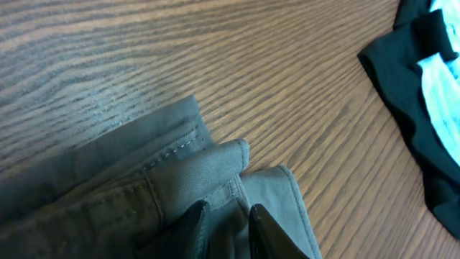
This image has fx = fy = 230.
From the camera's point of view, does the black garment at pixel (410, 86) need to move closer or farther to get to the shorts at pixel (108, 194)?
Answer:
closer
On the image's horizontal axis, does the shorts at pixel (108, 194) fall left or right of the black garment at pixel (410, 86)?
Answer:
left
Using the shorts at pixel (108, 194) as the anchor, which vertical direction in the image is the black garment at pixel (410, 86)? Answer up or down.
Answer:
up
